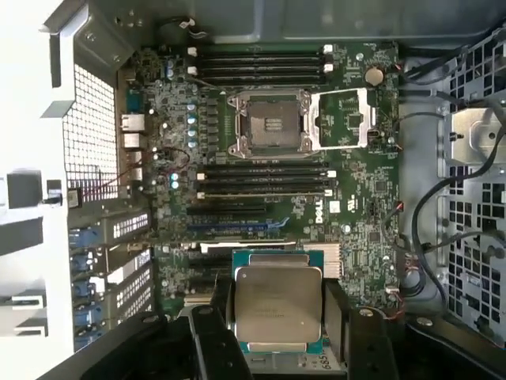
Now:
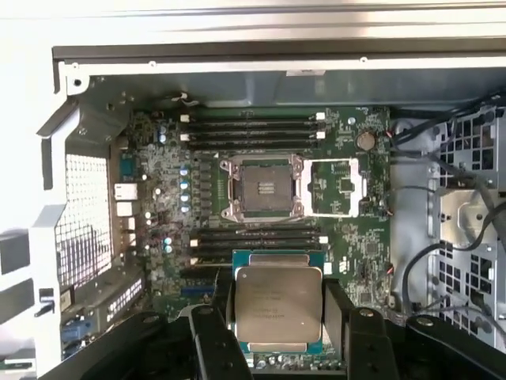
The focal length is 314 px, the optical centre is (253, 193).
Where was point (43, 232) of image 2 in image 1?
[51, 122]
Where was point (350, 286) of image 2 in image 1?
[359, 225]
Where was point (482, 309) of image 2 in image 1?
[495, 235]
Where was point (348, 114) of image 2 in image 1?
[356, 50]
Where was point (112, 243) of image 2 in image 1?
[119, 174]
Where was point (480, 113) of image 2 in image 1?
[492, 36]
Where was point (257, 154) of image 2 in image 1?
[264, 90]
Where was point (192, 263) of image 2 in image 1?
[199, 197]
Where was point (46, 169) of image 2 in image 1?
[54, 66]
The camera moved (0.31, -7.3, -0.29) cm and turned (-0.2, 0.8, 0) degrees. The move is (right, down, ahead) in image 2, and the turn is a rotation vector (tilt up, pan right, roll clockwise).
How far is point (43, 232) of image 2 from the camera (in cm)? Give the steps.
Match in image 1: (51, 122)
Lens distortion: small
Corrected for the turn = (51, 122) rotated by (0.2, -0.8, 0) degrees = (45, 120)
Disparity in y = 120 − 232 = -112 px
Pixels from centre = 120 − 193 = -73 px
Depth = (focal length × move down − pixels from centre × move ahead) / disparity = (314 × (-7.3) − (-73) × (-0.29)) / (-112) = (-2292.2 − 21.17) / (-112) = -2313.37 / (-112) = 20.7 cm
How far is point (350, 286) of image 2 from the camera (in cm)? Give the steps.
Match in image 1: (359, 225)
Lens distortion: small
Corrected for the turn = (359, 225) rotated by (0.2, -0.8, 0) degrees = (354, 224)
Disparity in y = 224 − 286 = -62 px
Pixels from centre = 224 − 193 = 31 px
Depth = (focal length × move down − pixels from centre × move ahead) / disparity = (314 × (-7.3) − 31 × (-0.29)) / (-62) = (-2292.2 − (-8.99)) / (-62) = -2283.21 / (-62) = 36.8 cm
